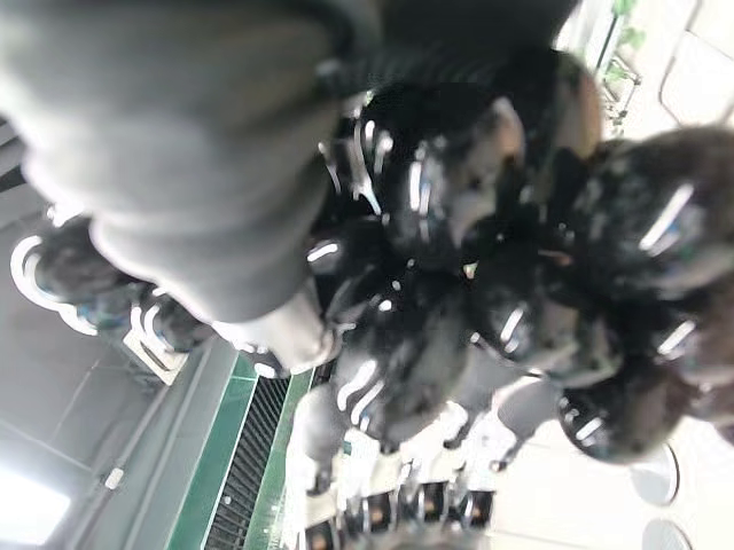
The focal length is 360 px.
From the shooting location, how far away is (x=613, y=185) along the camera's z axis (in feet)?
0.263

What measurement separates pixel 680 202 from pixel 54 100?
0.106 metres

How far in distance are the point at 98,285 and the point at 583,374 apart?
4.98 inches

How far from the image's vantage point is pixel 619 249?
7.9 cm

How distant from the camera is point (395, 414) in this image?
9.8cm

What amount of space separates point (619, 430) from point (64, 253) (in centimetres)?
15.2

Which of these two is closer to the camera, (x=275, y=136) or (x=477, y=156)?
(x=275, y=136)

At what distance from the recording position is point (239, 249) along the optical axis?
6.8cm

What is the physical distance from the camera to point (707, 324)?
0.081 meters

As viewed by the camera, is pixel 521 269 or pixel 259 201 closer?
pixel 259 201

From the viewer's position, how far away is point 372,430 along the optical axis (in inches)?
3.94

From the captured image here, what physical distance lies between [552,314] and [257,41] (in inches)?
3.16

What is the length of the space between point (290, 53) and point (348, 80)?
0.015 m

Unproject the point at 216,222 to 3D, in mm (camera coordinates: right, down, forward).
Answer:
(-23, -12, 62)

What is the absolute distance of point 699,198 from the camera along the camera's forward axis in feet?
0.226

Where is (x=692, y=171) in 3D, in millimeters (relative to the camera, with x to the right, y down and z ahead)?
(66, -23, 70)

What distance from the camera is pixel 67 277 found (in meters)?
0.092

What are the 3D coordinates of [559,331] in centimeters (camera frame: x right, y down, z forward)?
(4.9, 0.9, 8.6)

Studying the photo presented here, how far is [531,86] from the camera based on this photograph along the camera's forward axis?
0.086 meters

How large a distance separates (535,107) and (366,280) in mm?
57

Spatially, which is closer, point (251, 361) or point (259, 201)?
point (259, 201)
